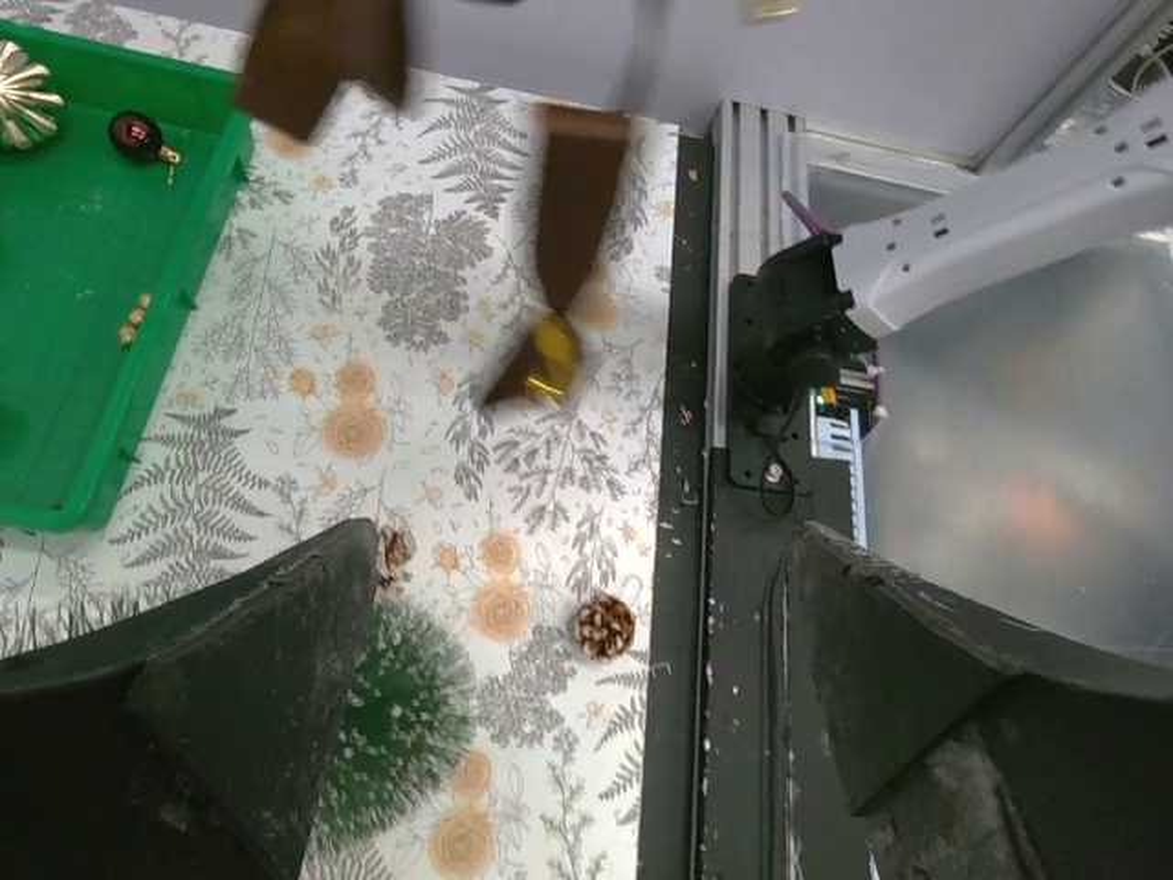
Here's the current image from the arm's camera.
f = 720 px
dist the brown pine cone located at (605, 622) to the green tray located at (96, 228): 49 centimetres
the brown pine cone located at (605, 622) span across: 4 centimetres
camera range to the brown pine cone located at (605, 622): 48 centimetres
